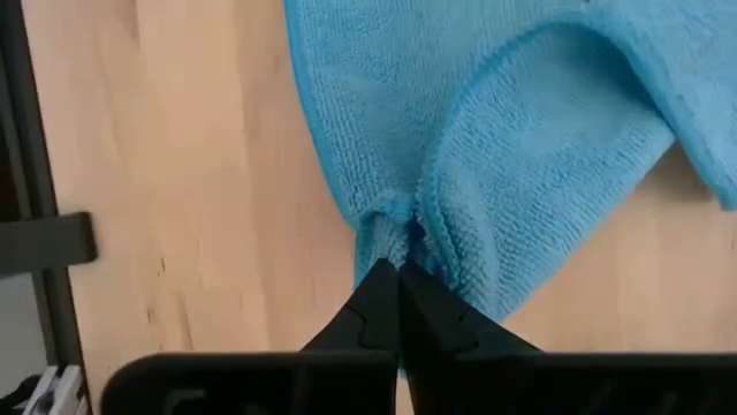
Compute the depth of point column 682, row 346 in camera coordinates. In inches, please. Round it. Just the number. 7
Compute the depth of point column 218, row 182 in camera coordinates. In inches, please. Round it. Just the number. 7
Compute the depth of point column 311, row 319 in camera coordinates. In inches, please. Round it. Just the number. 7
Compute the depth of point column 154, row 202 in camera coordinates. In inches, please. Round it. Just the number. 7
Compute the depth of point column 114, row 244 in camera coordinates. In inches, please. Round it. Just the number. 7
